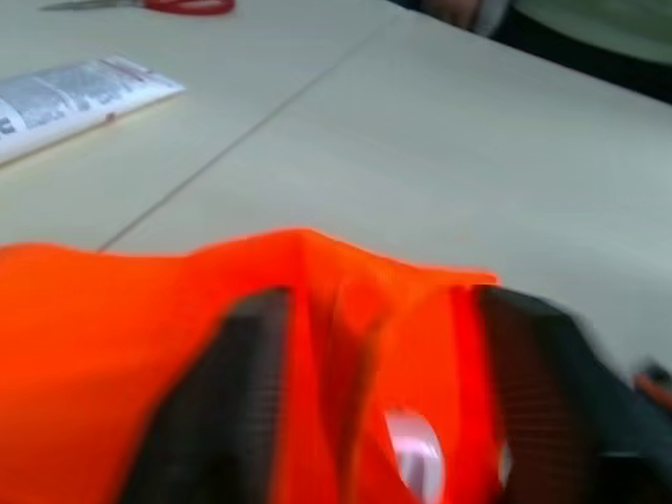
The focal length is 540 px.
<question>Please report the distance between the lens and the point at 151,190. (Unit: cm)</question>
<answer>I'd estimate 28.4cm.</answer>
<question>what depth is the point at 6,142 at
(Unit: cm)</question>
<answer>Estimated at 26.3cm.</answer>
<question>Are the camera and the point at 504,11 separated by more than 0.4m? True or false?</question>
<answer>True</answer>
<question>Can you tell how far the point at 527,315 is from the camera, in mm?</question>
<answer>That's 83mm.</answer>
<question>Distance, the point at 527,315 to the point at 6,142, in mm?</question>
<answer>273mm or so.</answer>
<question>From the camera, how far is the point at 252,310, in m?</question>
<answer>Its depth is about 0.087m.</answer>
